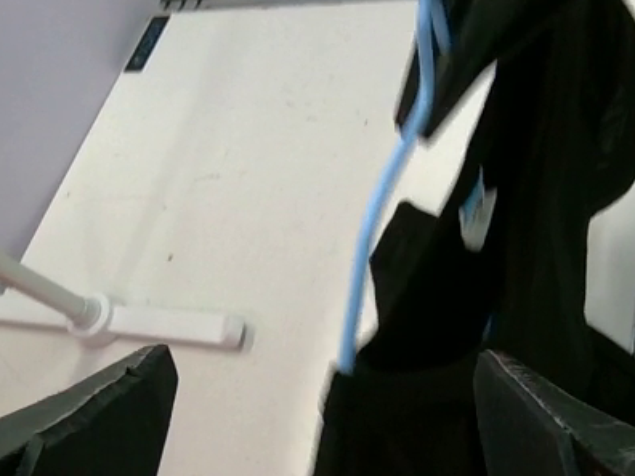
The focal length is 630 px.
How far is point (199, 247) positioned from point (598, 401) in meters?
0.438

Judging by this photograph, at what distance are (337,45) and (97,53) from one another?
1.110 feet

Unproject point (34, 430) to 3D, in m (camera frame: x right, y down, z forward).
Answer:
(-0.042, 0.029, 0.093)

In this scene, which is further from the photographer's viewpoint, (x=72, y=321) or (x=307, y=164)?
(x=307, y=164)

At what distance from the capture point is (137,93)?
88.5 centimetres

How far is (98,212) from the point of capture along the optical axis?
792 mm

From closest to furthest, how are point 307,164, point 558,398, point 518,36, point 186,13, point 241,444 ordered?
1. point 558,398
2. point 518,36
3. point 241,444
4. point 307,164
5. point 186,13

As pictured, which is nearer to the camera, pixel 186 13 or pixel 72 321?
pixel 72 321

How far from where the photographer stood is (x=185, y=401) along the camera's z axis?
2.017 feet

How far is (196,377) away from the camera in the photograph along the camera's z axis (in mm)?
625

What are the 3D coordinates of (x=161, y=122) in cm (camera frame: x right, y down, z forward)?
(-20.2, -14.8, 83.9)

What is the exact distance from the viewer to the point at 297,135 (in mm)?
746

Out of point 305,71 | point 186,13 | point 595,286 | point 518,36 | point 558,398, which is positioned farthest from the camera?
point 186,13

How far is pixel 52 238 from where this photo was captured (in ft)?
2.616

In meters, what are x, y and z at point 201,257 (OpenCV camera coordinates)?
(-0.128, 0.022, 0.701)

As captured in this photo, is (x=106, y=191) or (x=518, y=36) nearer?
(x=518, y=36)

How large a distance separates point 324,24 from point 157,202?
31.1 cm

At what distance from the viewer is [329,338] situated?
1.962 feet

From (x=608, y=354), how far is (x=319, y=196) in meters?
0.334

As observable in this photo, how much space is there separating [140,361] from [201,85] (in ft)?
2.487

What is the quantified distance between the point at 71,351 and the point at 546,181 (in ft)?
1.949

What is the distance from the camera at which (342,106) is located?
2.446ft

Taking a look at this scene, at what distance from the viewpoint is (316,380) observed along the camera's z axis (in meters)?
0.580
